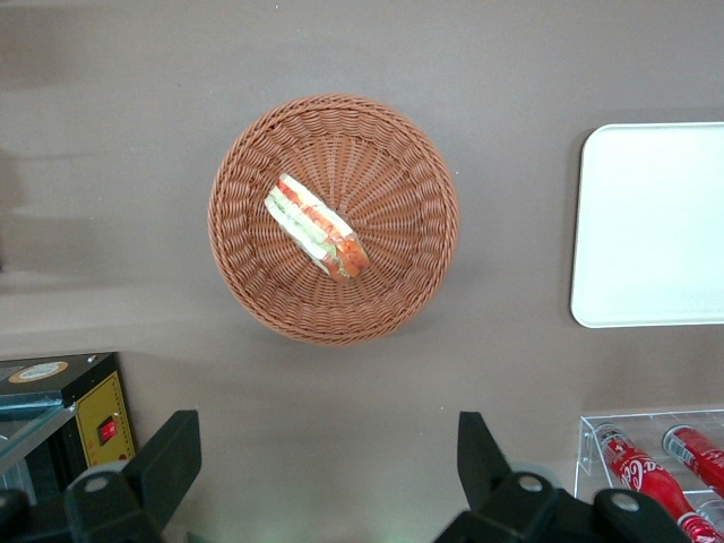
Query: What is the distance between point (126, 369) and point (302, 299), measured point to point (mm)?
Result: 271 millimetres
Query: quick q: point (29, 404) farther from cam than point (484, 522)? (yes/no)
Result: yes
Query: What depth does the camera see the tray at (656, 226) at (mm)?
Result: 574 millimetres
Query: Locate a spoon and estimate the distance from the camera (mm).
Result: not in view
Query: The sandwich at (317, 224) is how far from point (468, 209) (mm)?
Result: 214 millimetres
